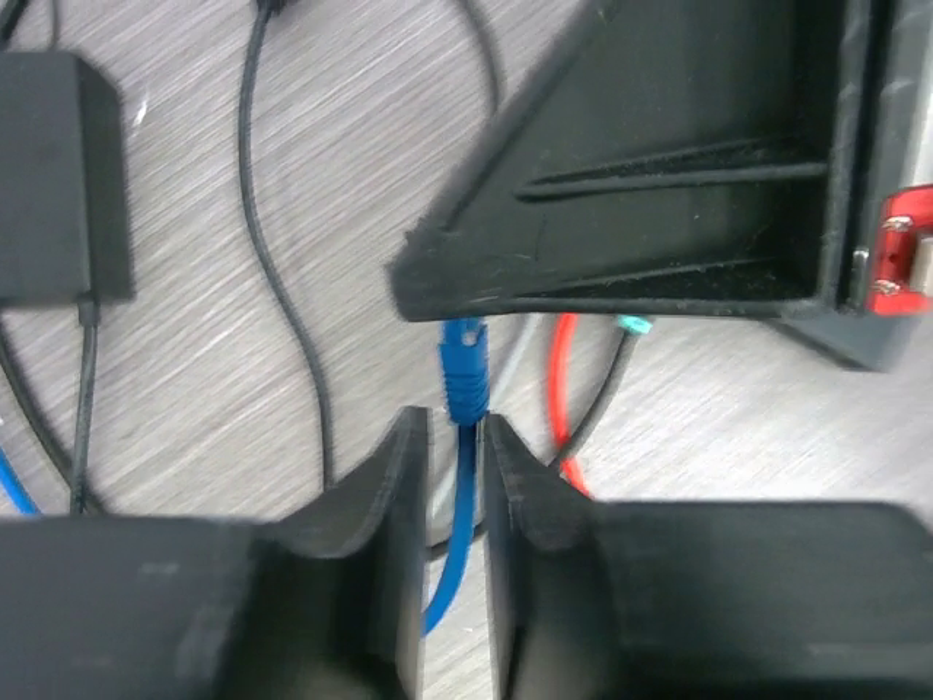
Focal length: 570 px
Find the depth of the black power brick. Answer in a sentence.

The range from the camera to the black power brick is 23.4 cm.

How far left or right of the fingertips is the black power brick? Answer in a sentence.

The arm's lateral step to align the jaws with the black power brick is 16.3 cm to the left.

